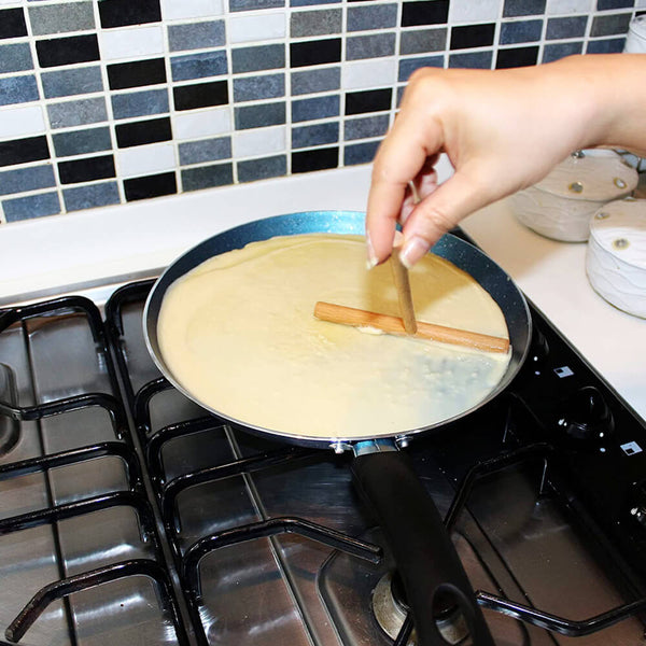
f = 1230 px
closer one? the stove burner at x=398, y=612 / the wooden handle of spreader at x=398, y=326
[1] the stove burner
[2] the wooden handle of spreader
1
What's the distance to the white tile at x=131, y=42 from the camera position?
[1] 1842 mm
[2] 850 mm
[3] 392 mm
2
For this image, determine the depth of pixel x=320, y=117.
[1] 941 mm
[2] 1759 mm
1
Tell me the distance from the viewpoint to pixel x=197, y=373.
[1] 458 mm
[2] 791 mm
[3] 265 mm
2
Give the depth of the frying pan relative to the camera.
[1] 359 mm
[2] 2760 mm
[3] 709 mm
[4] 1399 mm
3
